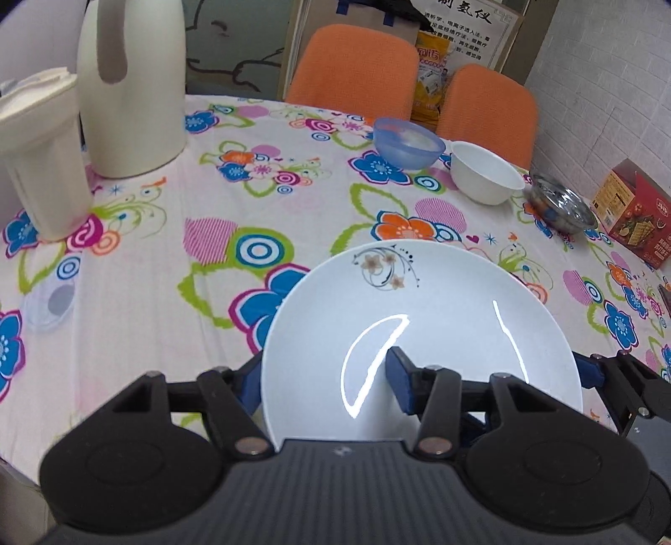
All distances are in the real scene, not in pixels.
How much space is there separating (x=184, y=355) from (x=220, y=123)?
344 millimetres

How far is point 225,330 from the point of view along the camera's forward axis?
7.45 inches

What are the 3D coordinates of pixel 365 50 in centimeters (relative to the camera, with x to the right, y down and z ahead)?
(5.4, -65.6, 72.3)

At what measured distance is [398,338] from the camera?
0.568ft

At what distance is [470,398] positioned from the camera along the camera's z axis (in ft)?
0.303

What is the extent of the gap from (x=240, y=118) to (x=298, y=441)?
457 mm

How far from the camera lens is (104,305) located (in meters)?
0.172

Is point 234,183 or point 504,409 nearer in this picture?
point 504,409

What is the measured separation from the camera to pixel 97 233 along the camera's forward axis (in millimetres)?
208

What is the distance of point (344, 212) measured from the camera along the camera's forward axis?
0.296m

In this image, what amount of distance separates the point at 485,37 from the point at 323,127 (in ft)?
3.865

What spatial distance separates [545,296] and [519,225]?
12.5 centimetres

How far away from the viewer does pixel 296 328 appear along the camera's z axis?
0.144m

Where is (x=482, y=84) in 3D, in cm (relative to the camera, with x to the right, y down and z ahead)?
(42.8, -61.5, 78.2)

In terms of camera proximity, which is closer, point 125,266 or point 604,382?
point 604,382

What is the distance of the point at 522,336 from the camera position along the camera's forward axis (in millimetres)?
167

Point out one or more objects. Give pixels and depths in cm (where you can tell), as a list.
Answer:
- flowered tablecloth [168,260]: 21.2 cm
- red box [638,214]
- white plate [420,319]: 18.1 cm

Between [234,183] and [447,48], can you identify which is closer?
[234,183]
